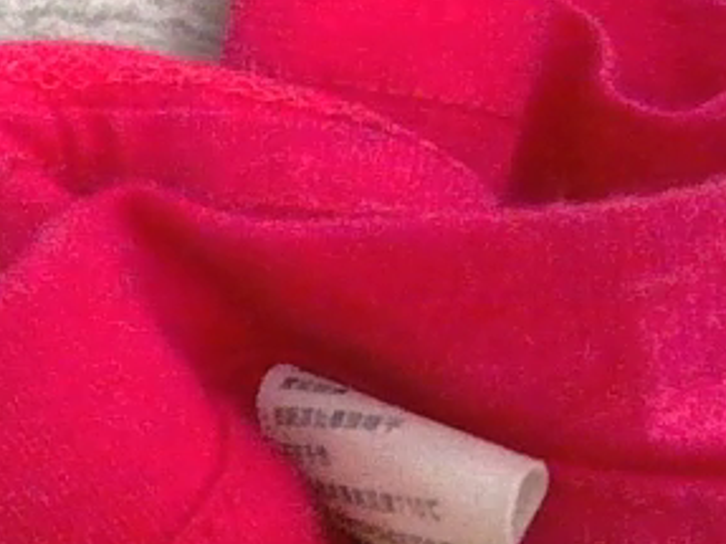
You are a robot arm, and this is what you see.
Query: Distance of the white tag seen at (426,509) from the lens?
Result: about 6.6cm
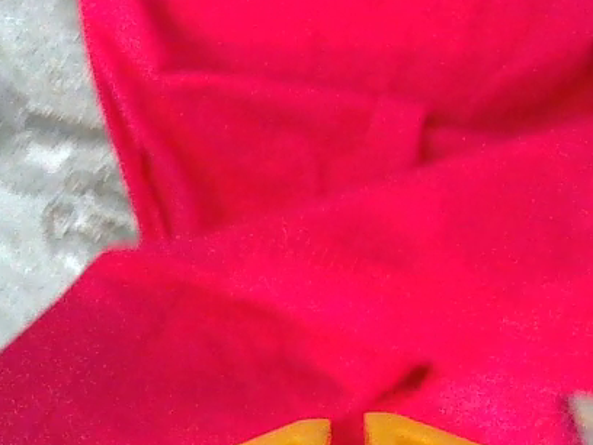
Query: Distance of the t-shirt seen at (457,98) from the lens?
Result: about 21.2cm
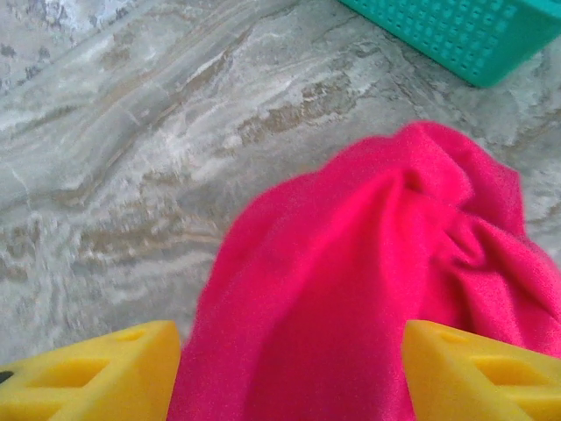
Query: Distance of the basket seen at (465,30) from the lens?
Result: about 27.3cm
